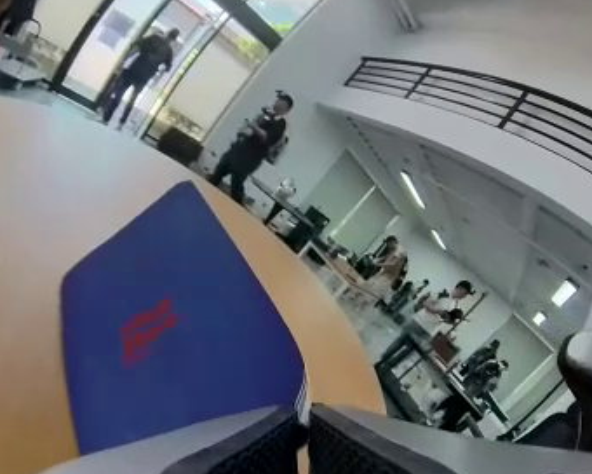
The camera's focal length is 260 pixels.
[INFO] camera depth of the surface at <117, 119>: 3.24 m
[INFO] camera depth of the surface at <403, 117>: 2.98 m
[INFO] less depth (the surface at <84, 101> vs the surface at <347, 227>): The surface at <84, 101>
[INFO] farthest of the surface at <350, 101> and the surface at <420, 136>: The surface at <350, 101>
[INFO] the surface at <302, 101> distance from viewpoint: 4.12 m
